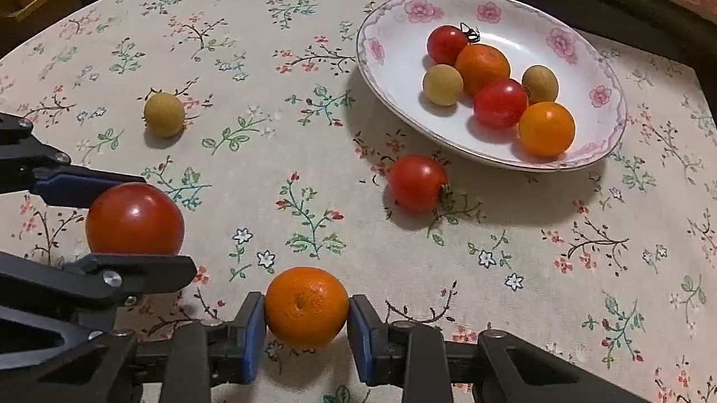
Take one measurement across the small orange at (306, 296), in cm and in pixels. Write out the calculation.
Real size ≈ 2.8 cm
Edges: (306, 267), (306, 348)
Size in the image = 348 - 267 = 81 px
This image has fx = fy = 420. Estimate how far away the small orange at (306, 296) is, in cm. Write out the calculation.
Distance from the camera = focal length × real size / size in the image = 420 × 2.8 / 81 = 14.5 cm
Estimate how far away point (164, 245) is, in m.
0.16
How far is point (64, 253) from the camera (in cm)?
21.2
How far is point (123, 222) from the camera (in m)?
0.15
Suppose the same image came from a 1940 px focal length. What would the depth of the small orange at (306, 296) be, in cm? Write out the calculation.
Distance from the camera = focal length × real size / size in the image = 1940 × 2.8 / 81 = 67.1 cm
